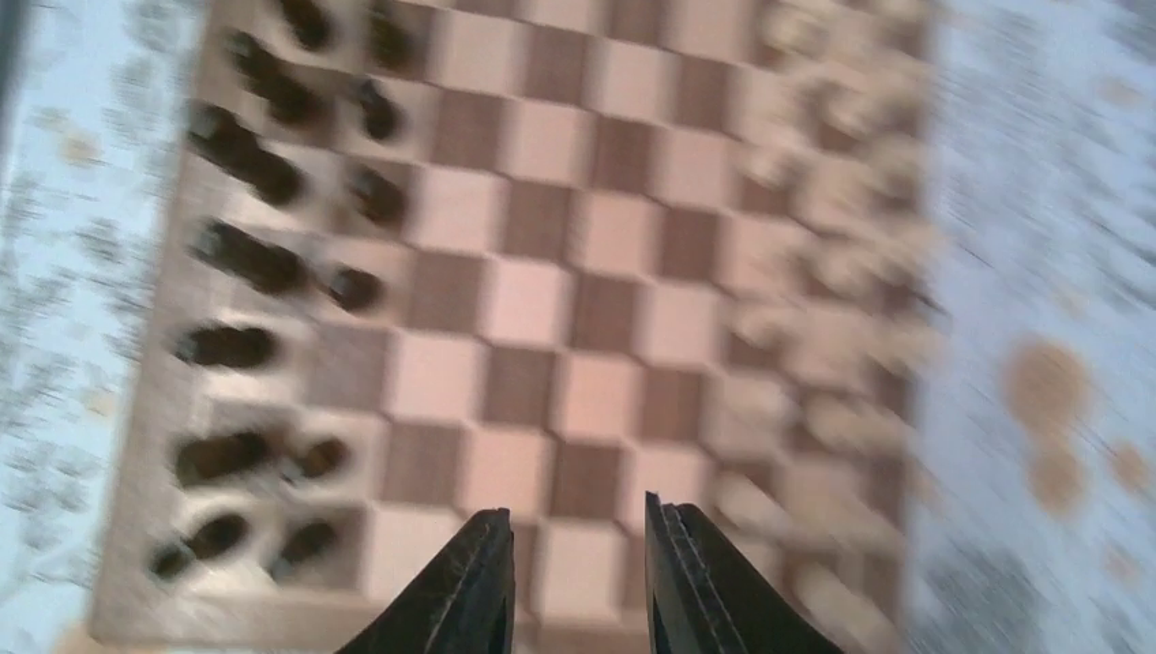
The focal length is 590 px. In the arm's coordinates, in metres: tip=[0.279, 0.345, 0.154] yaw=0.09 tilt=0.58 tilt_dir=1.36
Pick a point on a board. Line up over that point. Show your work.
Board: pixel (604, 353)
Where the gripper would land: (534, 462)
Offset right in the image ≈ 0.026 m
Offset up in the image ≈ 0.039 m
Image right, in the arm's axes = (cos(yaw), sin(yaw)) = (cos(0.09), sin(0.09)) = (0.996, 0.090)
Image up, in the arm's axes = (-sin(yaw), cos(yaw)) = (-0.090, 0.996)
Move = offset right × image right + offset up × image up = 0.026 × (0.996, 0.090) + 0.039 × (-0.090, 0.996) = (0.022, 0.041) m
Goal = tip + move = (0.279, 0.345) + (0.022, 0.041) = (0.301, 0.386) m
Distance to move = √(0.022² + 0.041²) = 0.047 m
Lined up before moving (within 0.02 m)? 0.047 ≥ 0.02, so no
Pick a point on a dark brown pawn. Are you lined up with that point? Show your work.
Dark brown pawn: pixel (379, 198)
Where the gripper would land: (534, 462)
Offset right in the image ≈ -0.052 m
Offset up in the image ≈ 0.088 m
Image right, in the arm's axes = (cos(yaw), sin(yaw)) = (cos(0.09), sin(0.09)) = (0.996, 0.090)
Image up, in the arm's axes = (-sin(yaw), cos(yaw)) = (-0.090, 0.996)
Move = offset right × image right + offset up × image up = -0.052 × (0.996, 0.090) + 0.088 × (-0.090, 0.996) = (-0.060, 0.083) m
Goal = tip + move = (0.279, 0.345) + (-0.060, 0.083) = (0.219, 0.428) m
Distance to move = √((-0.060)² + 0.083²) = 0.102 m
Lined up (within 0.02 m)? 0.102 ≥ 0.02, so no
